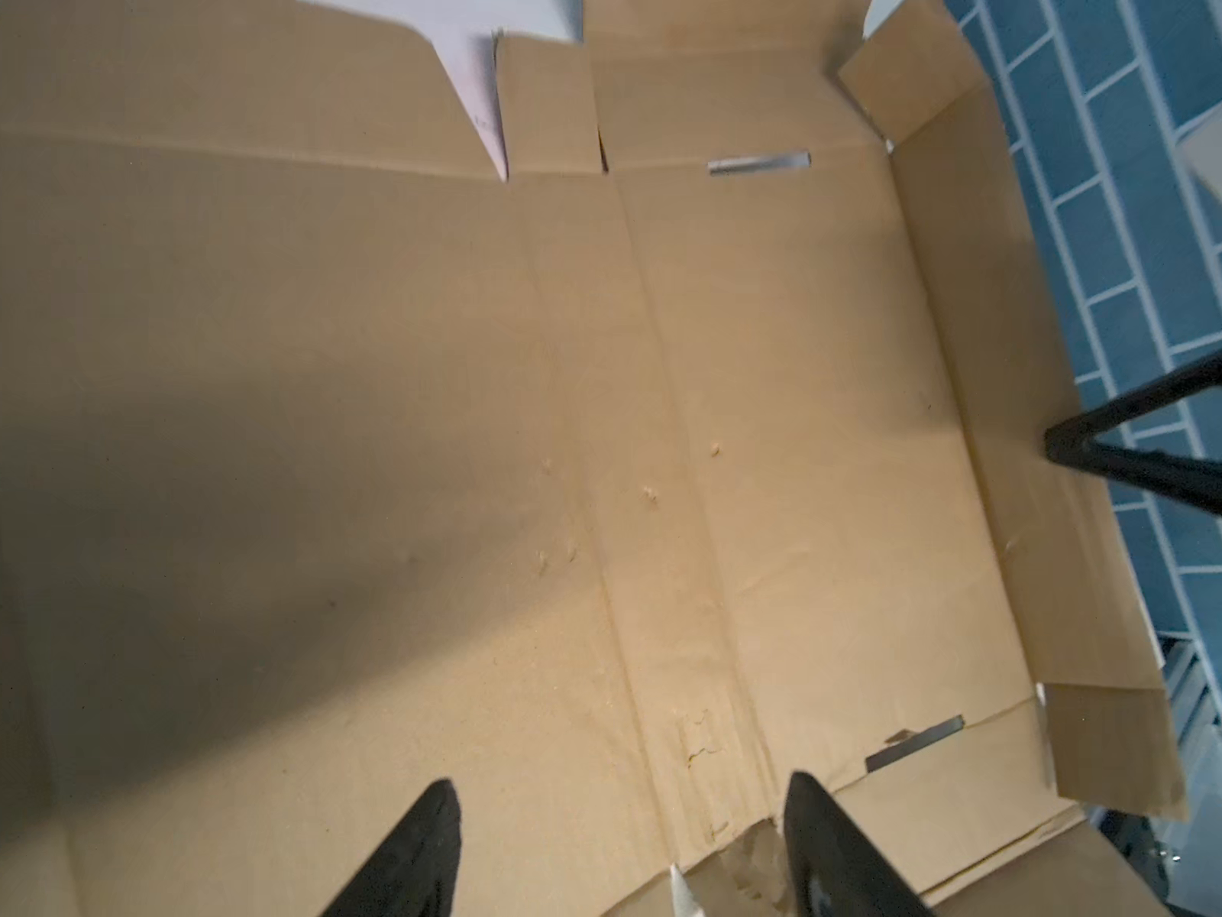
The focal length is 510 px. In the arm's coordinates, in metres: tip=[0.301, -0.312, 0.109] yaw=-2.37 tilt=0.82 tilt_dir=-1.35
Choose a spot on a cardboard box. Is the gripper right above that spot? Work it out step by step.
Cardboard box: at (554, 488)
Where the gripper would land: (472, 716)
Error right in the image ≈ 0.027 m
Error up in the image ≈ 0.077 m
Image right, in the arm's axes = (cos(yaw), sin(yaw)) = (cos(-2.37), sin(-2.37)) = (-0.717, -0.697)
Image up, in the arm's axes = (-sin(yaw), cos(yaw)) = (0.697, -0.717)
Move = error right · image right + error up · image up = 0.027 · (-0.717, -0.697) + 0.077 · (0.697, -0.717) = (0.034, -0.074) m
New position = tip + move = (0.301, -0.312) + (0.034, -0.074) = (0.335, -0.386) m
Distance to move = √(0.034² + (-0.074)²) = 0.081 m
Lined up (within 0.02 m)? 0.081 ≥ 0.02, so no
